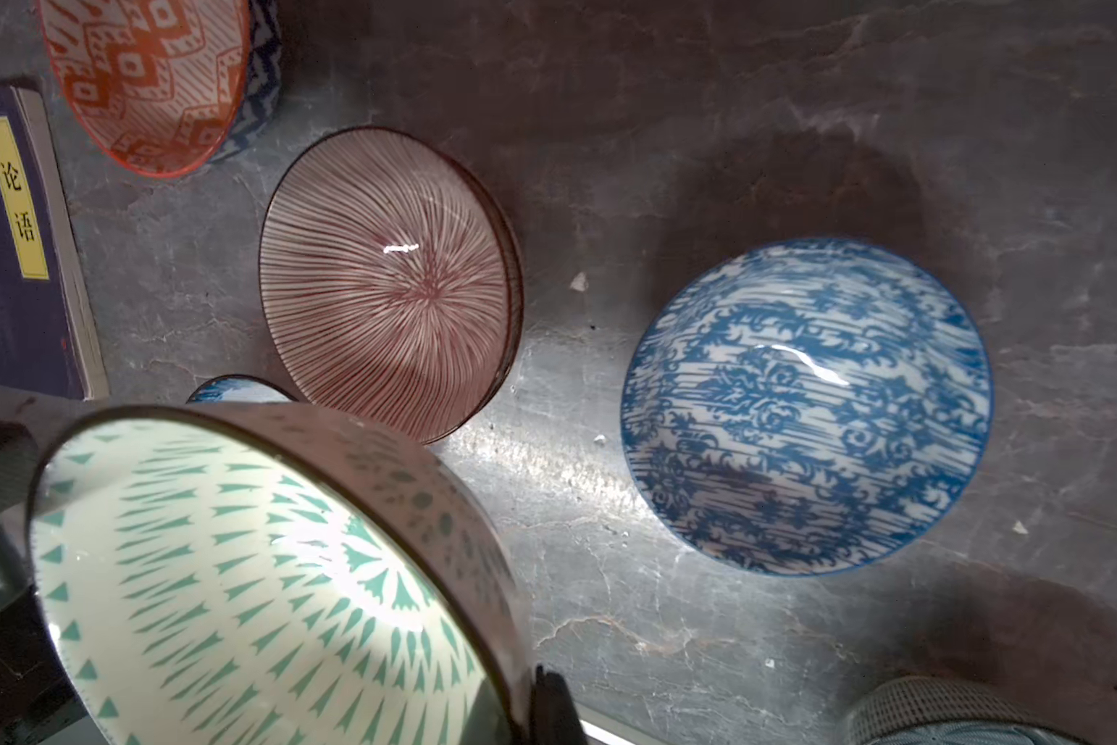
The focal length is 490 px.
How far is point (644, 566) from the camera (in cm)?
27.2
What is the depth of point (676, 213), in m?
0.219
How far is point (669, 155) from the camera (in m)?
0.213
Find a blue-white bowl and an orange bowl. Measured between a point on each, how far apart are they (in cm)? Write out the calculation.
Blue-white bowl: at (808, 393), depth ≈ 21.4 cm
Orange bowl: at (151, 61), depth ≈ 25.3 cm
Gap across the image ≈ 35.8 cm
Depth gap = 25.3 − 21.4 = 3.9 cm
Distance = √(gap across the image² + depth gap²) = √(35.8² + 3.9²) = 36.0 cm
